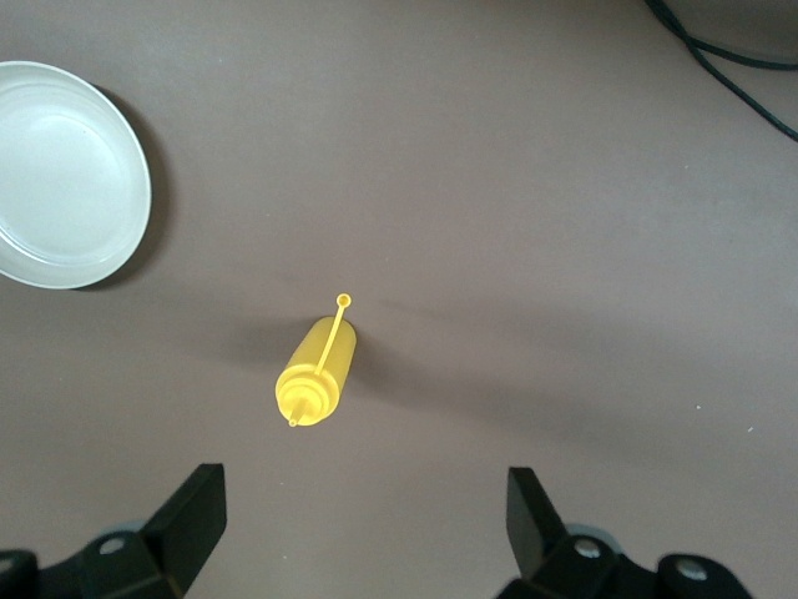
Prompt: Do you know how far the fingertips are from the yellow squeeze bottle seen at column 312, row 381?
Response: 18.5 cm

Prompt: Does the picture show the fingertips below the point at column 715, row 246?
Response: yes

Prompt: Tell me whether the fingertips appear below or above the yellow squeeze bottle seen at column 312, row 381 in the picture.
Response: below

